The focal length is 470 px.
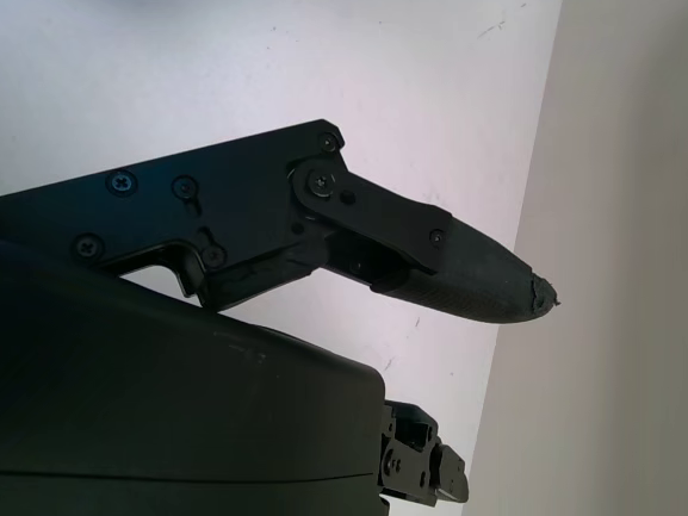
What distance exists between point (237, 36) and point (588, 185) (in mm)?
482

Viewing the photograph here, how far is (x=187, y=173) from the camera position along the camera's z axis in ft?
0.242

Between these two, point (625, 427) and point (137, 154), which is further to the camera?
point (625, 427)

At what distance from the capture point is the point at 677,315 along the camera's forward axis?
47.1cm

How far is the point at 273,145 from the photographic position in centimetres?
8.1

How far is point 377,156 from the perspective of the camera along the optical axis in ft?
1.095

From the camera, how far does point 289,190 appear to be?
3.17 inches

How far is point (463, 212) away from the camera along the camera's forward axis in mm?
444

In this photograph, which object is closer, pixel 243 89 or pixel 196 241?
pixel 196 241

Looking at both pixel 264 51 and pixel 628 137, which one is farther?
pixel 628 137

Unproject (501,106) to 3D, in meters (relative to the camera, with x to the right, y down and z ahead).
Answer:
(0.176, -0.170, 0.518)

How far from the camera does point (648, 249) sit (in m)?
0.507

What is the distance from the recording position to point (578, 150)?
585mm

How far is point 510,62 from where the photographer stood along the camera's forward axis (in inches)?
21.20

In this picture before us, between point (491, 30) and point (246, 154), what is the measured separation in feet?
1.651

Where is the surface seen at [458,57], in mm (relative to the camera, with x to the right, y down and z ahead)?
(107, -188, 433)

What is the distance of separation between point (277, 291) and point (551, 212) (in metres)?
0.430

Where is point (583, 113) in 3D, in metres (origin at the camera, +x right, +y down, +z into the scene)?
(0.314, -0.189, 0.601)

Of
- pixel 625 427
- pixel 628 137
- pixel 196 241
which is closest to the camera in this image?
pixel 196 241

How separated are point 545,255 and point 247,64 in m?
0.440

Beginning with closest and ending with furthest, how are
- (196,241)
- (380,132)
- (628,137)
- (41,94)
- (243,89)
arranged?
(196,241)
(41,94)
(243,89)
(380,132)
(628,137)

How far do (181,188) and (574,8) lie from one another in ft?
2.560

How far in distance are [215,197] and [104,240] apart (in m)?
0.017
